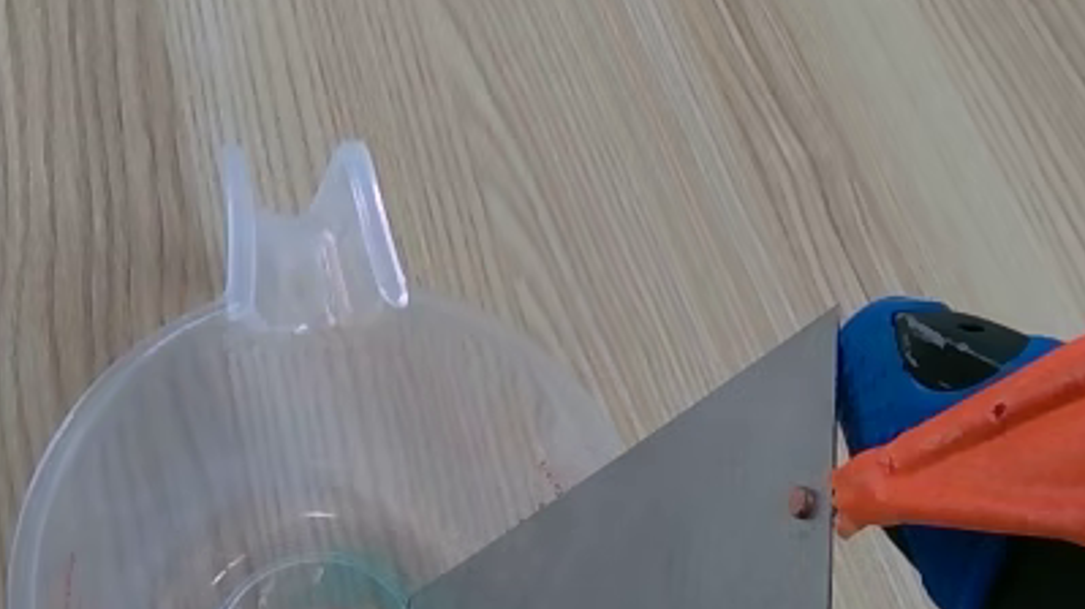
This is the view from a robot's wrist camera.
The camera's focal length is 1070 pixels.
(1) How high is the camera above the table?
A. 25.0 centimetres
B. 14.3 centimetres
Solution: A
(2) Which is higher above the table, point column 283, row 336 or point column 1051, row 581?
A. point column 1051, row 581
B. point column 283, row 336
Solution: A
